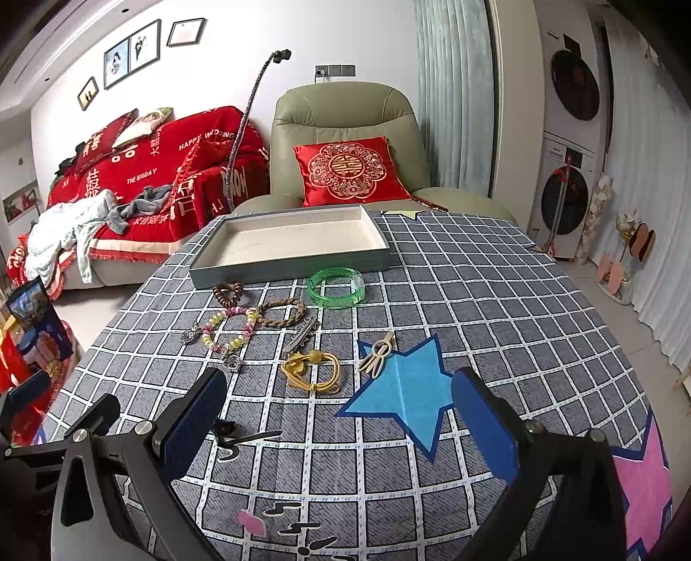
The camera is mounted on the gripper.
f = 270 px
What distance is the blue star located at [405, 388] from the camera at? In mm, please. 219
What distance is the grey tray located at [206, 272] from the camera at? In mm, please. 344
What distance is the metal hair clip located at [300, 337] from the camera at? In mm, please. 266
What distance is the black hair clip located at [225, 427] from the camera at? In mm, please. 180
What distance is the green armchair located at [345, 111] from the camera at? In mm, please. 1125
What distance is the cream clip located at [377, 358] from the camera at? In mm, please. 246
